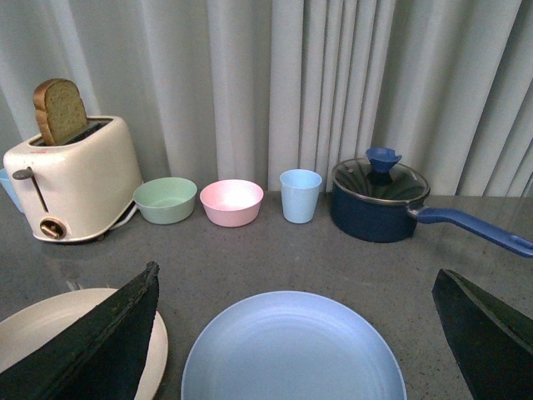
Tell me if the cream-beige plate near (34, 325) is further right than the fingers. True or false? False.
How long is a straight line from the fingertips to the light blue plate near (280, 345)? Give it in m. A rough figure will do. Estimated at 0.32 m.
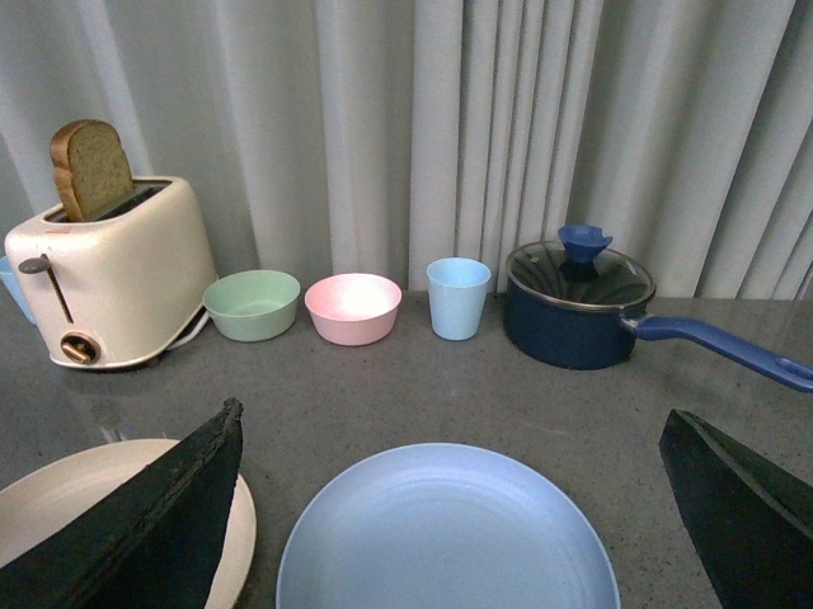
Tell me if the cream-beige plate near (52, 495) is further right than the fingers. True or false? False.
